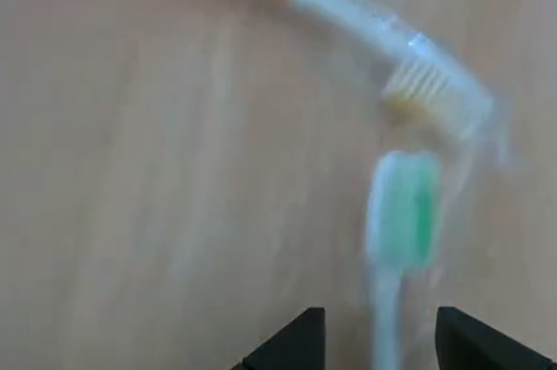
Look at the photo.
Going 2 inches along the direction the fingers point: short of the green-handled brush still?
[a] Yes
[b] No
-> [b] No
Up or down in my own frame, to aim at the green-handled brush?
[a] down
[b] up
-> [b] up
